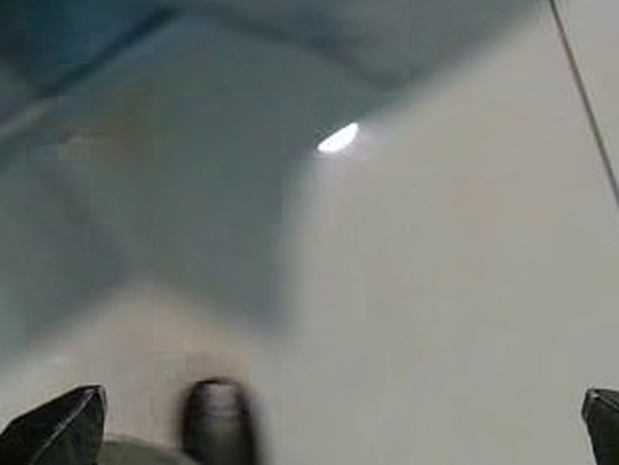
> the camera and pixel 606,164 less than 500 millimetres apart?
no
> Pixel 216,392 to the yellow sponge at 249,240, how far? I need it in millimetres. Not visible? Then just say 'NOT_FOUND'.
NOT_FOUND
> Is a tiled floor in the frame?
yes
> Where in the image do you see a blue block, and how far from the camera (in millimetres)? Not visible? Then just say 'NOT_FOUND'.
NOT_FOUND
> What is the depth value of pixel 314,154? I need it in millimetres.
665 millimetres
